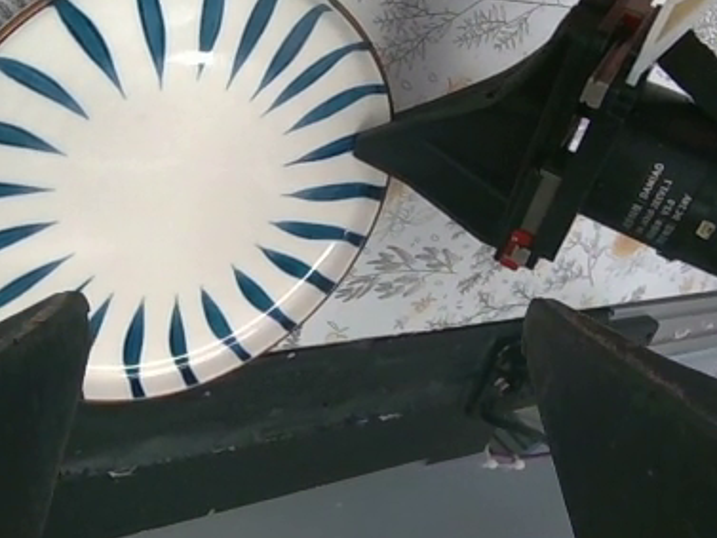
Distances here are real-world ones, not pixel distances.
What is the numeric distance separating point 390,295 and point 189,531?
7.47 inches

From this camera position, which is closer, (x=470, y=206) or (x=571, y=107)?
(x=571, y=107)

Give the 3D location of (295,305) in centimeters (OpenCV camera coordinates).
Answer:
(-3.2, 1.8, 37.6)

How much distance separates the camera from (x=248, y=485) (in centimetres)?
46.2

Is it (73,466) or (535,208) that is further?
(73,466)

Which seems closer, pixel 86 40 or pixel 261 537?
pixel 86 40

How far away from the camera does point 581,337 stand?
0.126 m

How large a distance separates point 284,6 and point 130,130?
77 mm

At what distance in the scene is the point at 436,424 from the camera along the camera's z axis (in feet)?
1.800

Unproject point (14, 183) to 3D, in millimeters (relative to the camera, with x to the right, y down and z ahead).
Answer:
(-127, -31, 266)

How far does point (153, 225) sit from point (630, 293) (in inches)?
16.52

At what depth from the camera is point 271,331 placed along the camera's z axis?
1.230 feet

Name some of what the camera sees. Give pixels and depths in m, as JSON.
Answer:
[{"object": "striped plate", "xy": [153, 170], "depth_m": 0.299}]

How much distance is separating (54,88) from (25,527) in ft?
0.593

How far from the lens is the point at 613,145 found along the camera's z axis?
0.268 m

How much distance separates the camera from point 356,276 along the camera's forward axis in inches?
16.14

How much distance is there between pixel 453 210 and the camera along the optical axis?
1.072 feet

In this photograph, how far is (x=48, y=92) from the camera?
0.835 feet
